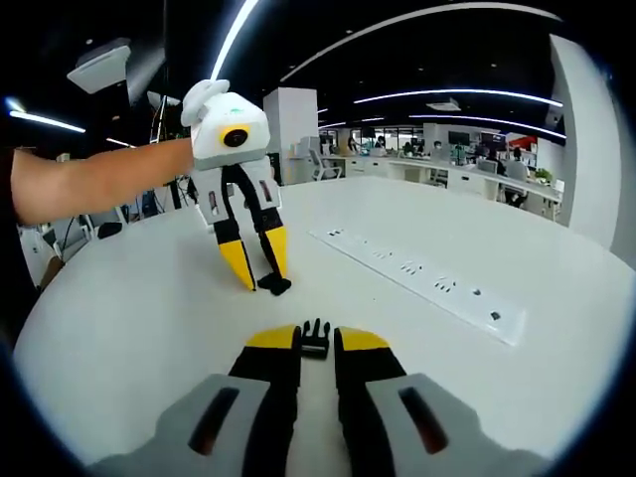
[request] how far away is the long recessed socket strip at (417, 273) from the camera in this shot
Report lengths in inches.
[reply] 7.7 inches
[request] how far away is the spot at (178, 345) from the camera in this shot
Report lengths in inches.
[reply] 4.7 inches
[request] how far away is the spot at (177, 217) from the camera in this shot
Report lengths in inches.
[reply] 18.6 inches
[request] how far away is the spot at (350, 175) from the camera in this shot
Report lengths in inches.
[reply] 113.9 inches
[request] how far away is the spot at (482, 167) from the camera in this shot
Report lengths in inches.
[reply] 103.2 inches
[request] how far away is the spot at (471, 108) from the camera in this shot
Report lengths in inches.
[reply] 133.1 inches
